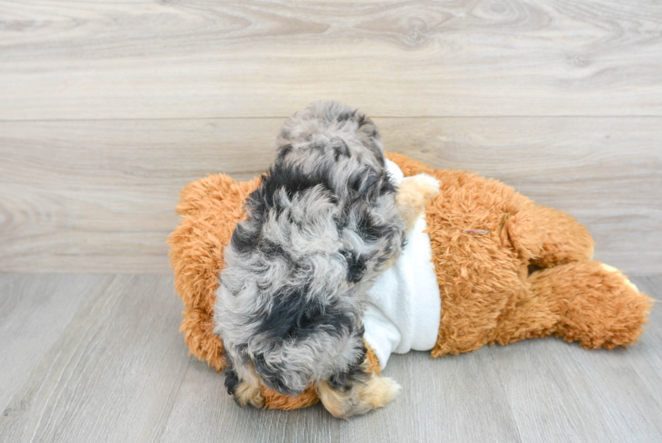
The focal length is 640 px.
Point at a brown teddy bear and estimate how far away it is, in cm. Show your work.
Location: (469, 268)
Edge pixels: (172, 258), (648, 299)
Apparent size = √((648 − 172)² + (299 − 258)²) = 478 px
True size ≈ 49.6 cm
Depth = focal length × true size / apparent size = 640 × 49.6 / 478 = 66.4 cm
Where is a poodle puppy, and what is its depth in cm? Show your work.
Location: (314, 262)
Edge pixels: (287, 394), (349, 107)
Apparent size = √((349 − 287)² + (394 − 107)²) = 294 px
True size ≈ 25.5 cm
Depth = focal length × true size / apparent size = 640 × 25.5 / 294 = 55.5 cm
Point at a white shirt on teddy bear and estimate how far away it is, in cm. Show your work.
Location: (405, 297)
Edge pixels: (383, 366), (399, 168)
Apparent size = √((399 − 383)² + (366 − 168)²) = 199 px
True size ≈ 19.8 cm
Depth = focal length × true size / apparent size = 640 × 19.8 / 199 = 63.7 cm
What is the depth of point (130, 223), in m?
0.832
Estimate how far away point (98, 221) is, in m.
0.834
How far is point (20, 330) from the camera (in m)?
0.758
